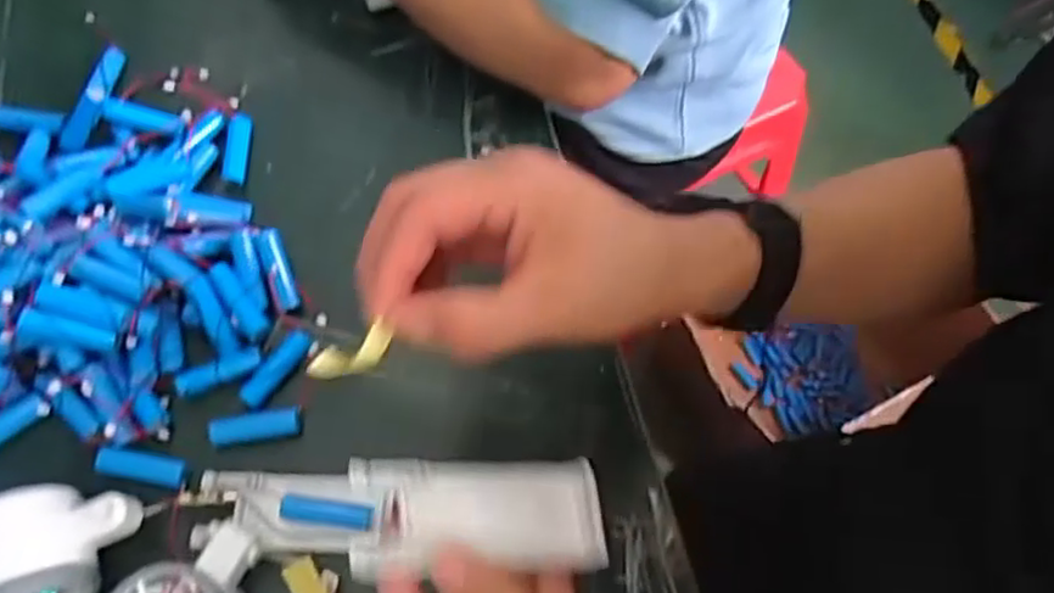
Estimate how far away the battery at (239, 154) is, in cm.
51.8
